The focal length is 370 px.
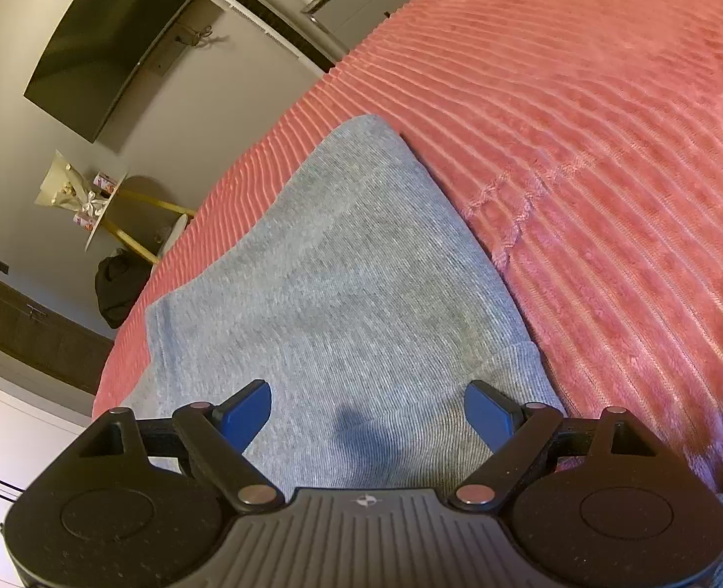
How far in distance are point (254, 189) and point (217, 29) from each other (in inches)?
60.58

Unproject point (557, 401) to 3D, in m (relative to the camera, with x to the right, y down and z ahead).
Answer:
(0.073, 0.040, 0.121)

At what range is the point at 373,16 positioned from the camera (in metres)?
1.067

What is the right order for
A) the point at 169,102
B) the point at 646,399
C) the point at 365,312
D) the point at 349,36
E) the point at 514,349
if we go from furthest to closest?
1. the point at 169,102
2. the point at 349,36
3. the point at 365,312
4. the point at 514,349
5. the point at 646,399

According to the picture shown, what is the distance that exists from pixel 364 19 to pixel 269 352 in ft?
4.411

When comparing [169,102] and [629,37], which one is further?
[169,102]

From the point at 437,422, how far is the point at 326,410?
6.0cm

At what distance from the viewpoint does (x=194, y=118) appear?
158.5 centimetres

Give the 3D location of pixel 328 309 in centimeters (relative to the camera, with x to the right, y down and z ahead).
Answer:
(-1.8, 0.9, 20.7)

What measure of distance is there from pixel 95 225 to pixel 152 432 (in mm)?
1837

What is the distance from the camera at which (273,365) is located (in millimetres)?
206

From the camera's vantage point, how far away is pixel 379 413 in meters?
0.163

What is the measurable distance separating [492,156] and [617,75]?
0.329ft

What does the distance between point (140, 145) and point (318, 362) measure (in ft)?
6.431

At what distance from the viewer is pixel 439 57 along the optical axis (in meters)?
0.282

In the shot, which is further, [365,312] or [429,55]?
[429,55]

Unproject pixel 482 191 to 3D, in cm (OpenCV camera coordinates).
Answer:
(6.5, -5.5, 18.6)

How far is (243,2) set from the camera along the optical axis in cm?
105.6

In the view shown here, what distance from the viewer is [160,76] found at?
137.4 centimetres

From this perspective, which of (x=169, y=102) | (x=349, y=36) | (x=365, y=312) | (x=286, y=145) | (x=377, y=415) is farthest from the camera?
(x=169, y=102)

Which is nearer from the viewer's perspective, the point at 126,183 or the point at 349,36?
the point at 349,36

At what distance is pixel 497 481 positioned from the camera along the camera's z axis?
0.060 m

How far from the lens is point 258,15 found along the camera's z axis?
111.0 cm
